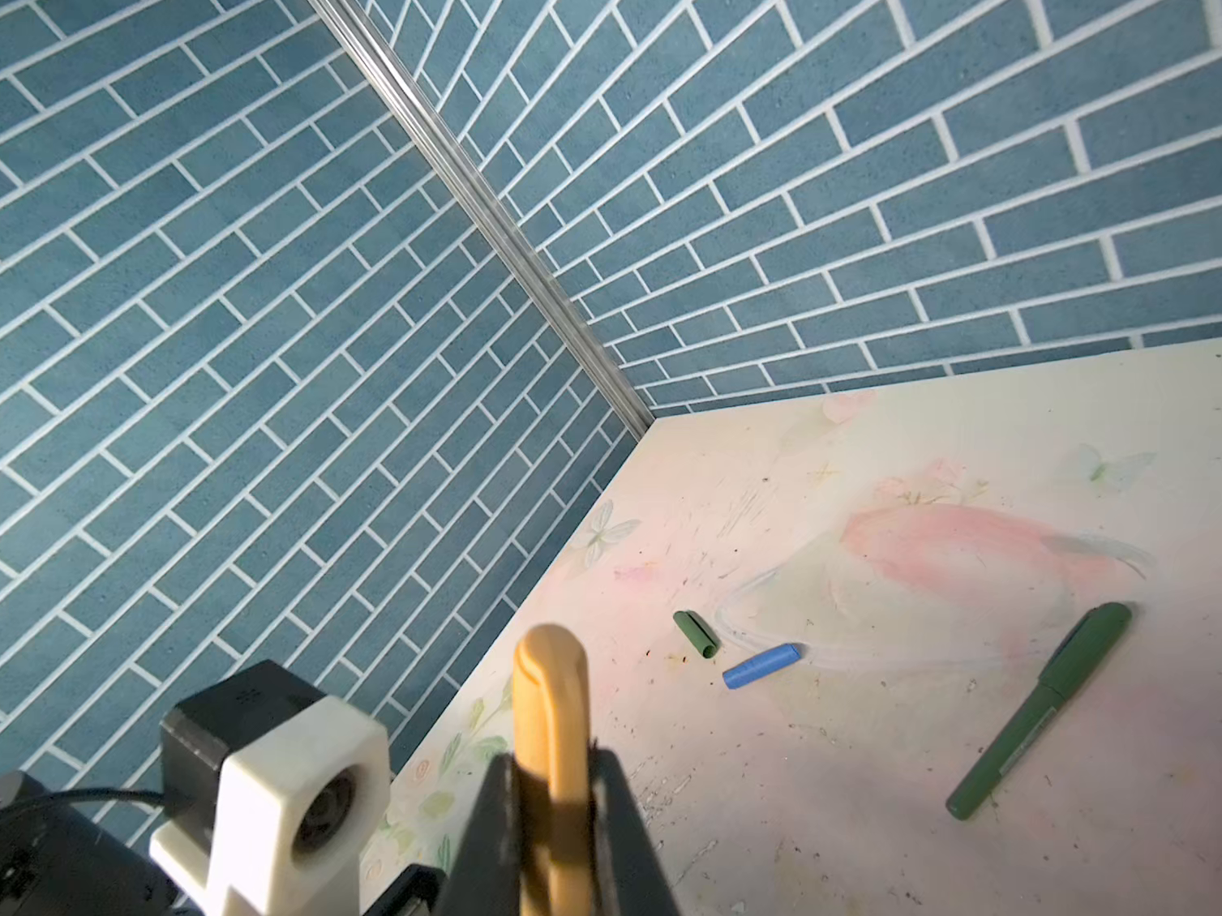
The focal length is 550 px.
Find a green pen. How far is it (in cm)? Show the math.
Location: (1088, 641)
Edge pixels: (955, 816), (1118, 603)
Apparent size = √((1118 - 955)² + (816 - 603)²) = 268 px
True size ≈ 14.1 cm
Depth = focal length · true size / apparent size = 550 · 14.1 / 268 = 28.9 cm
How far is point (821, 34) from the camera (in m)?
0.399
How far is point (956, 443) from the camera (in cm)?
45.0
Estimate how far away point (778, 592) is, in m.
0.463
